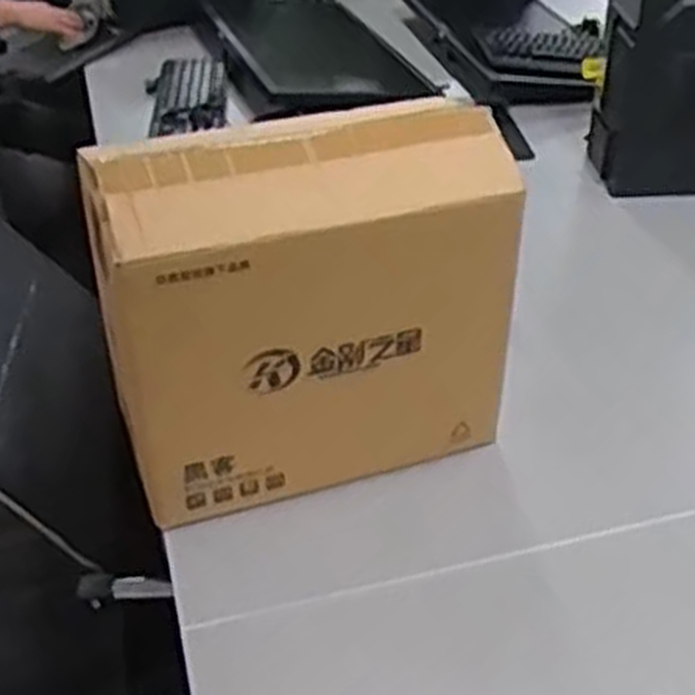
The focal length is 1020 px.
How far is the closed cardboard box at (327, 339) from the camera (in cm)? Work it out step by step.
Opposite edges: (101, 313), (521, 242)
Actual span ≈ 42.4 cm
Span in pixels = √((521 − 101)² + (313 − 242)²) = 426 px
Depth = focal length × actual span ÷ span in pixels = 1020 × 42.4 ÷ 426 = 101.5 cm
